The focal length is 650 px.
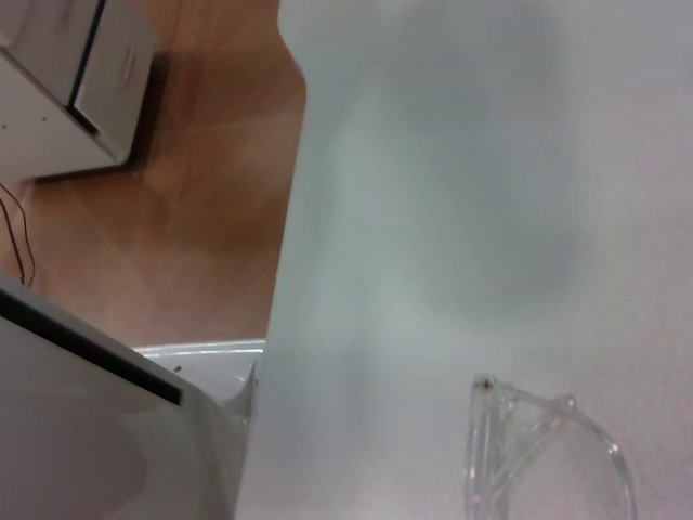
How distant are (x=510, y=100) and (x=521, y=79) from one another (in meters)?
0.012

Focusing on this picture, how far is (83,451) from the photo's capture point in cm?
50.8

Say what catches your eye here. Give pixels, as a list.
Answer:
- clear glasses (541, 444)

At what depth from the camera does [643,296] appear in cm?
23.9

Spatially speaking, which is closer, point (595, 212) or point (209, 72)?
point (595, 212)

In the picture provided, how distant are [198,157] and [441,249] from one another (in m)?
1.026

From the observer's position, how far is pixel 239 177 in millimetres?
1178

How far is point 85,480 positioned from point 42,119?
2.695 feet

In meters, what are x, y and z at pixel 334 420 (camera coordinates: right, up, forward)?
(-0.007, -0.060, 0.248)

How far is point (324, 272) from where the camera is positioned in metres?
0.276

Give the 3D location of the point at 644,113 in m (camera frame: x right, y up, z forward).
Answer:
(0.119, 0.061, 0.270)

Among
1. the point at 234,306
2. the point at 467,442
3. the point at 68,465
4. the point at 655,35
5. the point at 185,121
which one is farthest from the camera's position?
the point at 185,121

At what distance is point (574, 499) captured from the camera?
21.8 centimetres

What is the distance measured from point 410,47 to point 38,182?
1197mm

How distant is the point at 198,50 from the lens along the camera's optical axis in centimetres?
134.5

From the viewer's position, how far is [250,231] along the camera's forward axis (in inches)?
44.23

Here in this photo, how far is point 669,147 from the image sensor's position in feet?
0.857

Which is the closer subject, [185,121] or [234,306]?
[234,306]
